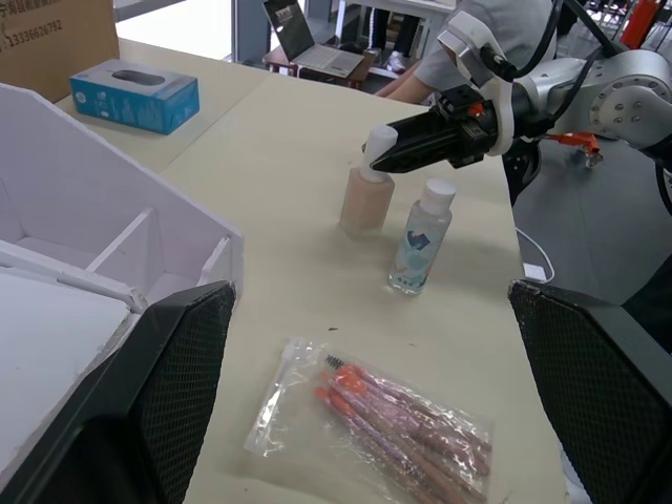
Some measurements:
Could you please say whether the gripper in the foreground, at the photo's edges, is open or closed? It is open
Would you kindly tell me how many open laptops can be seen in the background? One laptop
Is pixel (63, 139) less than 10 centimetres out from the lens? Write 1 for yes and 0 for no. 0
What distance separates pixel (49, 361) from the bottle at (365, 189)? 28 centimetres
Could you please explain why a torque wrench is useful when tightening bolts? It lets you tighten a bolt to a set torque, which helps avoid leaving it too loose or overtightening it.
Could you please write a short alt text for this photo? A robot arm reaches toward small items on a pale tabletop, seen from between the dark jaws of another gripper.
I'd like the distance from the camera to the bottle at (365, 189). 37 centimetres
